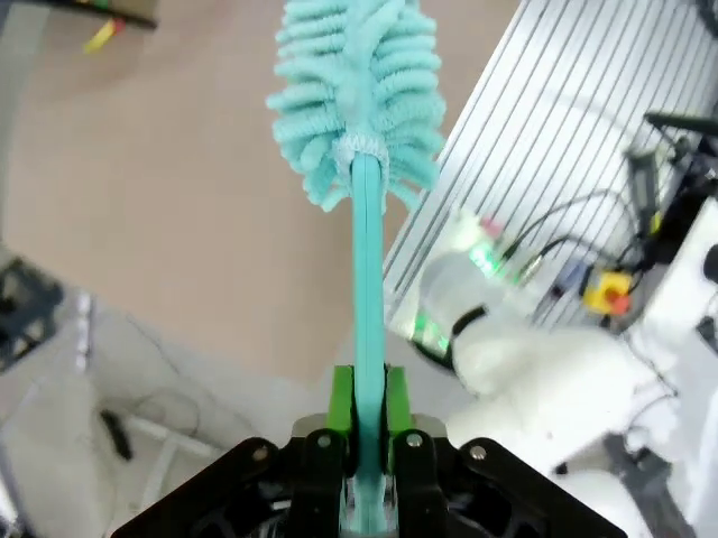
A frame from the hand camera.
From the look of it, the thin handle at (x=369, y=270) is 13.0 cm from the camera.
The spot at (x=434, y=515) is at a depth of 7.5 cm.
Looking through the camera, the spot at (x=557, y=91) is about 57.9 cm away.
